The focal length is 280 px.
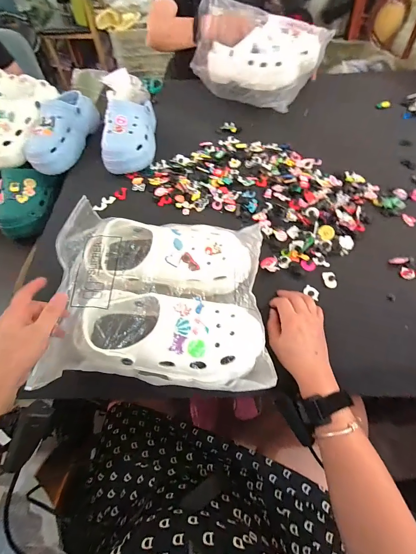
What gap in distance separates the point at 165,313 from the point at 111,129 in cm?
48.9

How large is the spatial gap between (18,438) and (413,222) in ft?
2.42

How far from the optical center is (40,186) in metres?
0.71

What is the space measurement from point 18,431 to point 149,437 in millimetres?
315

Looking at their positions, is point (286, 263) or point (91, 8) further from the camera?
point (91, 8)

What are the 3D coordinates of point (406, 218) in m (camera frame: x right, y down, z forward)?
(0.408, -0.121, 0.580)

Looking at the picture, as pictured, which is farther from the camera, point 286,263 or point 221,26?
point 221,26

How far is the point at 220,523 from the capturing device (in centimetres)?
33.8

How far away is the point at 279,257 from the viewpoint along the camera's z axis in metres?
0.53

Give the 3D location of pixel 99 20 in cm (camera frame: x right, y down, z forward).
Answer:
(-77.5, -182.7, 200.7)

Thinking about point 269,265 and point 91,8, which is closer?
point 269,265

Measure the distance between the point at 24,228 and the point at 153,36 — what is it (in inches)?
25.58

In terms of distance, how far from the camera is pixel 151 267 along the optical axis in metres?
0.42

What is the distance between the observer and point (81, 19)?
1.96 meters

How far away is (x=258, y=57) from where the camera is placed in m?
0.70

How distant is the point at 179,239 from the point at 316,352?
0.872 feet

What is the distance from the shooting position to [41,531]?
430mm

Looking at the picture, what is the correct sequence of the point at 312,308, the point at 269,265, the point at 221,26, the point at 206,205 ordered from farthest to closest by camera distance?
the point at 221,26
the point at 206,205
the point at 269,265
the point at 312,308

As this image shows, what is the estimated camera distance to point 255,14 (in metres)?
0.72

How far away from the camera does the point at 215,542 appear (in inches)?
12.56

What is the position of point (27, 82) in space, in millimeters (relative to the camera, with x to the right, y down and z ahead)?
(-448, -483, 700)

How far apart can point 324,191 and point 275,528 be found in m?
0.62

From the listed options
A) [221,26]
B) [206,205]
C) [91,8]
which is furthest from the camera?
[91,8]
